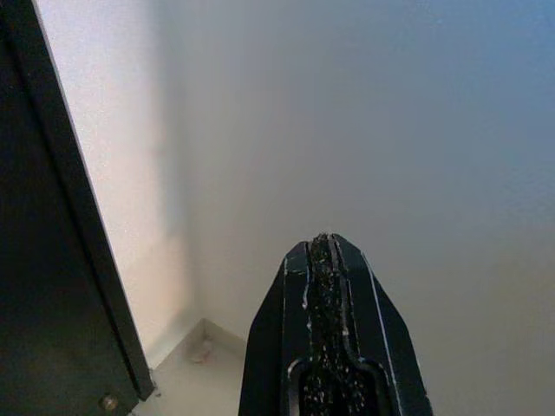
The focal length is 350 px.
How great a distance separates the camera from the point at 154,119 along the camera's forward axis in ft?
2.01

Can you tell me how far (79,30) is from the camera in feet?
1.50

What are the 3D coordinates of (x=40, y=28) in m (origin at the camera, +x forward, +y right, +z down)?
(0.411, -0.279, -0.215)

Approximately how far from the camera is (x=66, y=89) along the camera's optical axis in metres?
0.47

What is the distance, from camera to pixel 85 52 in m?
0.47

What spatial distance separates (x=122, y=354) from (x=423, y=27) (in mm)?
790

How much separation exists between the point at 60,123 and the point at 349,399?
0.53 meters

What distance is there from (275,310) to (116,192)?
1.961ft

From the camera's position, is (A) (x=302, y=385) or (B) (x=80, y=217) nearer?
(A) (x=302, y=385)

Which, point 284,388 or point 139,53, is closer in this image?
point 284,388

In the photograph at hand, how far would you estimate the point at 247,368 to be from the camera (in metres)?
0.07

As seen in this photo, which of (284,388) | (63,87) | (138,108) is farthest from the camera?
(138,108)

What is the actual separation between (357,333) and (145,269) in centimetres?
73.1

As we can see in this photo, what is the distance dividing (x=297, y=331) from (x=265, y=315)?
0.036ft

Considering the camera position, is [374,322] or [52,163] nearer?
[374,322]

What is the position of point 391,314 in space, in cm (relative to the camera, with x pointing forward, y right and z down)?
(7.5, 2.3, 2.2)

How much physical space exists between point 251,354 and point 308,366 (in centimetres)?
1.3

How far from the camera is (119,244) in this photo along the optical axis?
0.66 m

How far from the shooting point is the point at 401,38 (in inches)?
16.14

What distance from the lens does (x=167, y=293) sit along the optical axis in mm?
816

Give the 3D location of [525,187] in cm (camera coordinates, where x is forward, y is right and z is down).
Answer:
(41.8, 28.9, -3.0)

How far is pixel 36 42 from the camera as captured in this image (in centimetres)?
41.3

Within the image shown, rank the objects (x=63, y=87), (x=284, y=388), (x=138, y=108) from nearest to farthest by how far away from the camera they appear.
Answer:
(x=284, y=388) → (x=63, y=87) → (x=138, y=108)
